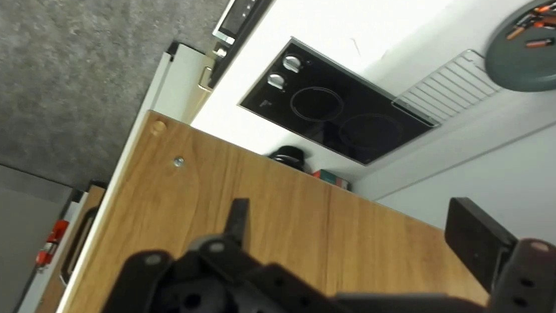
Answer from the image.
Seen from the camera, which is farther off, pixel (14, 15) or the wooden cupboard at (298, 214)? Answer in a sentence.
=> Given pixel (14, 15) and the wooden cupboard at (298, 214), the farther one from the lens is pixel (14, 15).
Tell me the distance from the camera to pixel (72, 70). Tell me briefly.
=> The camera sees pixel (72, 70) at a depth of 205.9 centimeters.
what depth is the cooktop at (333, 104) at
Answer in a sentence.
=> From where the picture was taken, the cooktop at (333, 104) is about 104.5 centimeters away.
